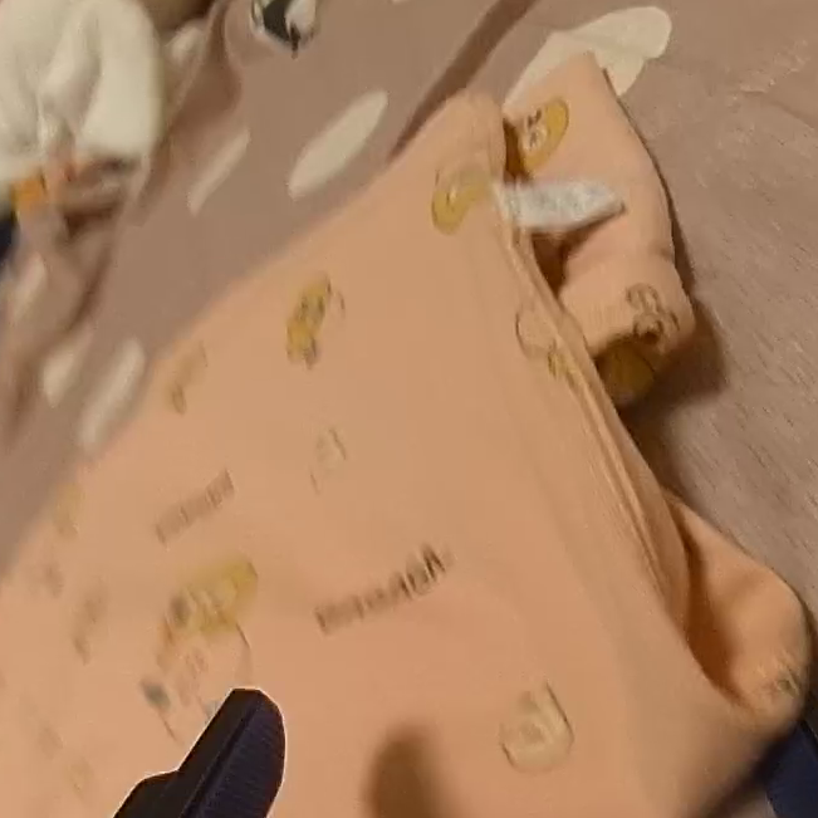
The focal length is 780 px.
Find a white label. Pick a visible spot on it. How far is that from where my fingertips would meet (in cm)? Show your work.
Where the fingertips would meet: pixel (532, 713), depth ~ 12.9 cm
White label: pixel (557, 205), depth ~ 15.5 cm
Ahead = object depth - fingertip depth = 15.5 - 12.9 = 2.6 cm
Right of the fingertips ~ 0.5 cm
Down from the fingertips ~ -9.9 cm
Distance = sqrt(ahead**2 + right**2 + down**2) = sqrt(2.6**2 + 0.5**2 + (-9.9)**2) = 10.2 cm
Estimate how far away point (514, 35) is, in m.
0.268
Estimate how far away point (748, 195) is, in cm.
15.1
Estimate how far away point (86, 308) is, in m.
0.535
